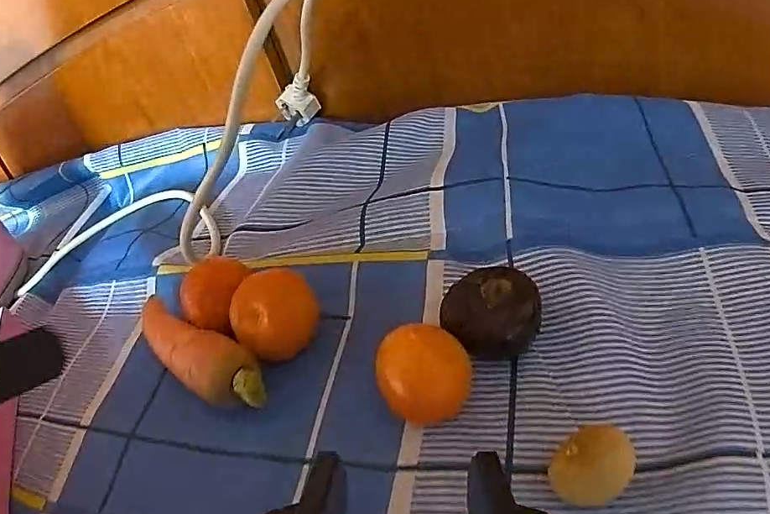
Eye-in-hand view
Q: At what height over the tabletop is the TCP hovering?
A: 0.045 m
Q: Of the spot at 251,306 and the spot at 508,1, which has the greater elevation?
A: the spot at 508,1
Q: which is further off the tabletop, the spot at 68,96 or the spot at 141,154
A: the spot at 68,96
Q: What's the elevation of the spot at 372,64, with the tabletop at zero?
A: 0.041 m
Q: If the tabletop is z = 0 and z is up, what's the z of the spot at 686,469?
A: 0.000 m
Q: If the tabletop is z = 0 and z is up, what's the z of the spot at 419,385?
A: 0.018 m
